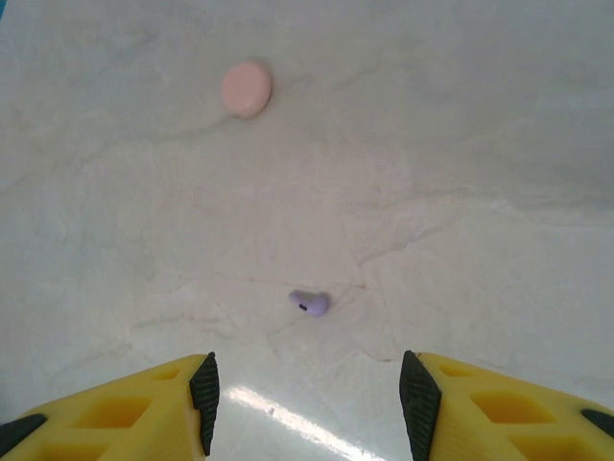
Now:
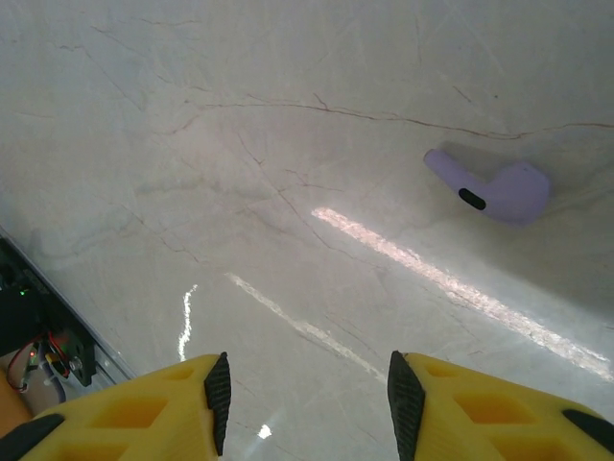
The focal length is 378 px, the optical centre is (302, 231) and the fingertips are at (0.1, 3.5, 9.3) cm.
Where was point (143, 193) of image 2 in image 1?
[137, 327]
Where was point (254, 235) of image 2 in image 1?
[210, 342]
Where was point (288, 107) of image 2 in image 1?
[235, 278]
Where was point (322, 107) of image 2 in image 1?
[250, 279]
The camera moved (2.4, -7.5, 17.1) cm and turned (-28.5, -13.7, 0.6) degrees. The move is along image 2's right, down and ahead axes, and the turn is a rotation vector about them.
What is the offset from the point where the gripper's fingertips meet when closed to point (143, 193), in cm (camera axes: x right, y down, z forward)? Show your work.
Same point in image 1: (137, 327)
Lens distortion: small
Corrected for the turn = (137, 327) rotated by (28.5, 13.7, -0.6) degrees = (238, 135)
Parallax in x = 238 - 143 = 95 px
Pixels from centre = 238 - 302 = -64 px
Depth = (focal length · move right - pixels from centre · move ahead) / parallax = (378 · 2.4 - (-64) · 17.1) / 95 = (907.2 - (-1094.4)) / 95 = 2001.6 / 95 = 21.1 cm
Right of the camera = (x - centre x) · depth / focal length = (143 - 302) · 21.1 / 378 = -8.9 cm
Down from the camera = (y - centre y) · depth / focal length = (193 - 231) · 21.1 / 378 = -2.1 cm
From the fingertips = (right, down, depth) - fingertips = (-8.9, -2.1, 21.1) - (0.1, 3.5, 9.3) = (-9.0, -5.6, 11.8) cm
Would the fingertips close on that exact spot? no
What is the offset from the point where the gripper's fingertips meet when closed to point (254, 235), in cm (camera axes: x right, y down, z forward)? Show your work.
Same point in image 1: (210, 342)
Lens distortion: small
Corrected for the turn = (210, 342) rotated by (28.5, 13.7, -0.6) degrees = (305, 149)
Parallax in y = 149 - 235 = -86 px
Pixels from centre = 149 - 231 = -82 px
Depth = (focal length · move down - pixels from centre · move ahead) / parallax = (378 · (-7.5) - (-82) · 17.1) / (-86) = (-2835 - (-1402.2)) / (-86) = -1432.8 / (-86) = 16.7 cm
Right of the camera = (x - centre x) · depth / focal length = (254 - 302) · 16.7 / 378 = -2.1 cm
Down from the camera = (y - centre y) · depth / focal length = (235 - 231) · 16.7 / 378 = 0.2 cm
From the fingertips = (right, down, depth) - fingertips = (-2.1, 0.2, 16.7) - (0.1, 3.5, 9.3) = (-2.2, -3.3, 7.4) cm
Would the fingertips close on that exact spot? no
